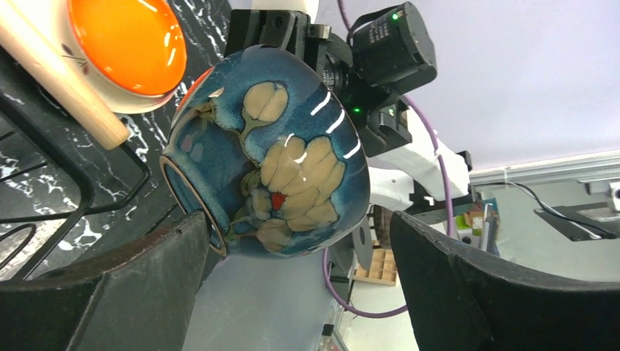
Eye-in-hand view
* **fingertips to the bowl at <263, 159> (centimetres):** 4
